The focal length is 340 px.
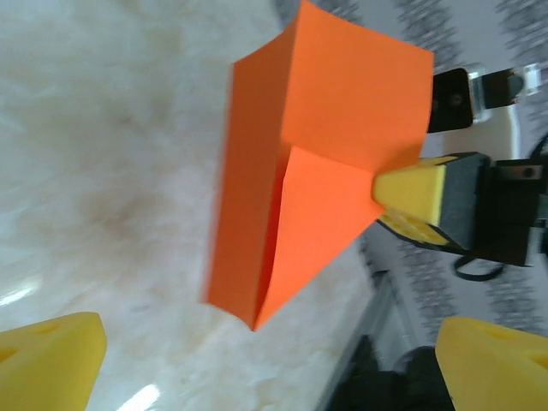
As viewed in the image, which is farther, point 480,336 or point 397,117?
point 397,117

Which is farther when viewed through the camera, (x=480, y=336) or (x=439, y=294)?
(x=439, y=294)

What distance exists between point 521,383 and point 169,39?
0.381 meters

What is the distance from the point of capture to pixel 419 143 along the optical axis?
0.617ft

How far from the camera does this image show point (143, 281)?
256 millimetres

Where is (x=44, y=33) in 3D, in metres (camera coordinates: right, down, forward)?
(-0.161, -0.126, 0.240)

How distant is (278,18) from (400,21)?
0.710 feet

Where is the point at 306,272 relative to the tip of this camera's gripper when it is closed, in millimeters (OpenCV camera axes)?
(17, -4, 64)

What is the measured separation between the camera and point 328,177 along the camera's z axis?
0.166m

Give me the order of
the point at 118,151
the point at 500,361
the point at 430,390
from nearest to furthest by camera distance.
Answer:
1. the point at 500,361
2. the point at 118,151
3. the point at 430,390

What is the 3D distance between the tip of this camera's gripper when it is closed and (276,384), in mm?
294

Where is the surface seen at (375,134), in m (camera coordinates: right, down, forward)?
(0.058, -0.040, 0.181)

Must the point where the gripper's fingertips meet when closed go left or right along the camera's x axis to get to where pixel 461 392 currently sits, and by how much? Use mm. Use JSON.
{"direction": "right", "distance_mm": 47}

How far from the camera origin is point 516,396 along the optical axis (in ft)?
0.214

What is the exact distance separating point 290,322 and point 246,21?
0.418m

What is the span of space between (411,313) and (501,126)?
61.1 centimetres

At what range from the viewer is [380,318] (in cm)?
61.9

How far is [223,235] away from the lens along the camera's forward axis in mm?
175

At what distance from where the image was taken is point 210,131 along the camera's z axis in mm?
362

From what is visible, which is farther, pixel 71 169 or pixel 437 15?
pixel 437 15

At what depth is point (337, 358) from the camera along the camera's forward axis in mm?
459

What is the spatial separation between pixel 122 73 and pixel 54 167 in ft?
0.360

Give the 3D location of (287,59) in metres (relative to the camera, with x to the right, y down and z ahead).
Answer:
(0.010, -0.077, 0.174)

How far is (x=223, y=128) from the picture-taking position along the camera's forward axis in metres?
0.382

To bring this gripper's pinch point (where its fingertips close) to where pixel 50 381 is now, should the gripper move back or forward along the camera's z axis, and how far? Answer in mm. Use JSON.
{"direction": "back", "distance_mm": 21}

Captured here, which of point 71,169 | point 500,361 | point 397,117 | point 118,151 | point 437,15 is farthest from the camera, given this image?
point 437,15

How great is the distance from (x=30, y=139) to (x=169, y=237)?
12.2cm
